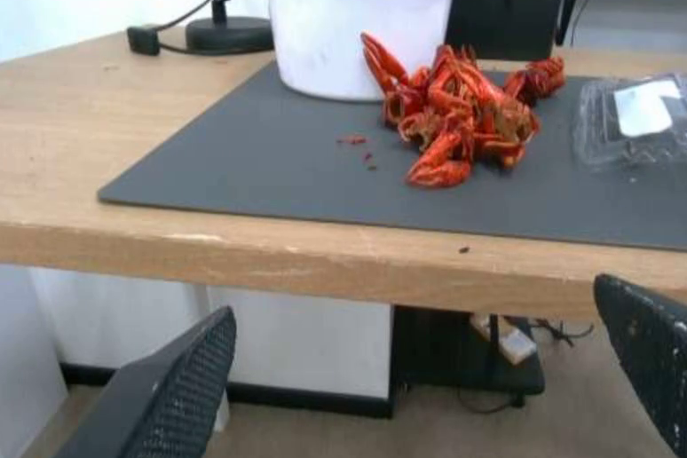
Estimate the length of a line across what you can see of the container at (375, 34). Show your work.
Actual size ≈ 18.0 cm
Edges: (273, 36), (444, 33)
Apparent size = sqrt((444 - 273)^2 + (36 - 33)^2) = 171 px
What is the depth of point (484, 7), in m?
0.638
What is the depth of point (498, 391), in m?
1.227
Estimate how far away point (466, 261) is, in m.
0.232
